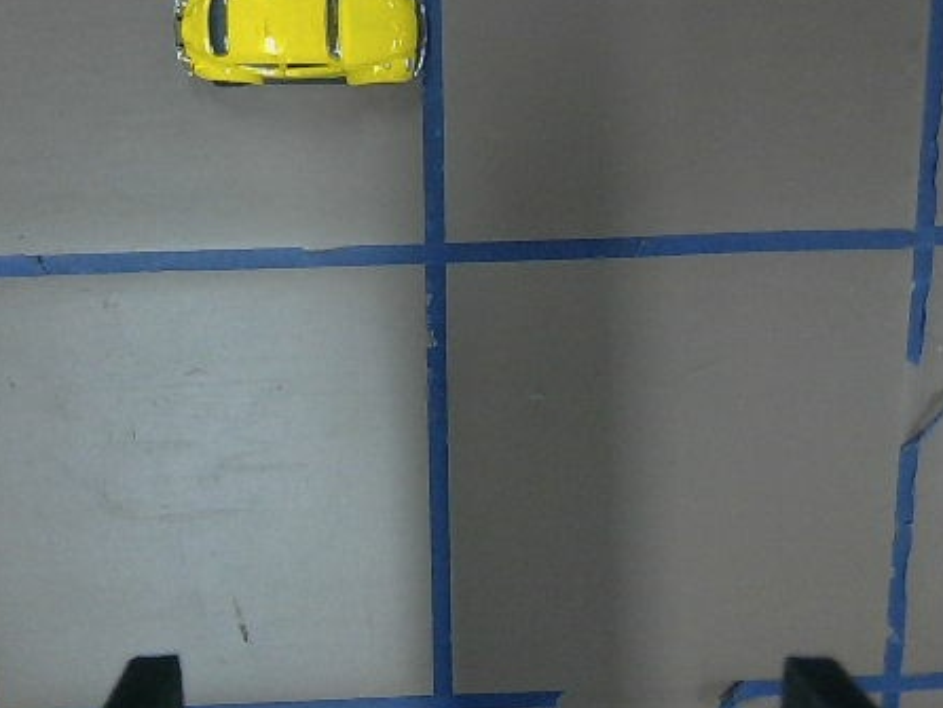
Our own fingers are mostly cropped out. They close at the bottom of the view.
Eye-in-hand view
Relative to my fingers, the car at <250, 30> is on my left.
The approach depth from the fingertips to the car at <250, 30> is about 29.1 centimetres.
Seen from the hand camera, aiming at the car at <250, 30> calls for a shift up.
